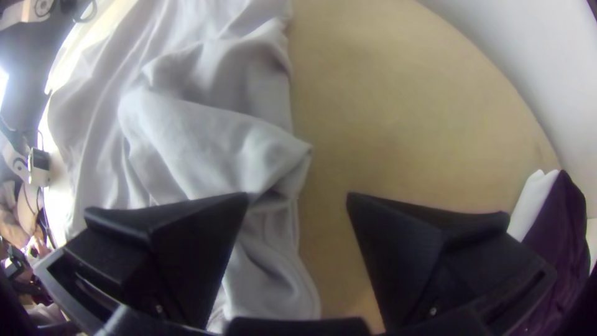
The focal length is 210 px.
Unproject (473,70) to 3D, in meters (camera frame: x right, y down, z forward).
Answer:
(0.192, -0.079, 0.167)

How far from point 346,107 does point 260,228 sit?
113mm

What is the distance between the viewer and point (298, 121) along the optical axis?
0.562 ft

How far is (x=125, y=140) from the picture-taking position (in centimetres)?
14.6

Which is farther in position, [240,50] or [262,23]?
[262,23]

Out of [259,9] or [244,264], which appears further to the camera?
[259,9]

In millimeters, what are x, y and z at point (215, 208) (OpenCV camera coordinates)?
(-31, 24, 72)

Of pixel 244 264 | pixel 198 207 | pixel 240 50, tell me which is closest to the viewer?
pixel 198 207

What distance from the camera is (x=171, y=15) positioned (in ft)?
0.743

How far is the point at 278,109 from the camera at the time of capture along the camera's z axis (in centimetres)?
14.7

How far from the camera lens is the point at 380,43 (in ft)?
0.597

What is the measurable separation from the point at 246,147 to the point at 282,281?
85 millimetres

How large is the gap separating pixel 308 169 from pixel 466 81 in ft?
0.608

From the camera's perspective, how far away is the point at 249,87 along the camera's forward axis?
5.70 inches

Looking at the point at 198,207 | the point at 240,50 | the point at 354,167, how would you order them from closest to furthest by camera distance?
the point at 198,207 < the point at 240,50 < the point at 354,167

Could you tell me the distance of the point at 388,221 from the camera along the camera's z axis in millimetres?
68

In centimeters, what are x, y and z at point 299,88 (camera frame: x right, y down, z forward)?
(0.0, -4.6, 17.8)

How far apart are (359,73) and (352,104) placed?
32mm

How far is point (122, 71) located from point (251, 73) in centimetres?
20.1

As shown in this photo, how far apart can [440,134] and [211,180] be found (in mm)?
181

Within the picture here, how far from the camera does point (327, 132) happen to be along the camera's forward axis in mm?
167

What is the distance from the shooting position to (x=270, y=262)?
11.2cm

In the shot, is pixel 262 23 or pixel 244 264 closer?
pixel 244 264
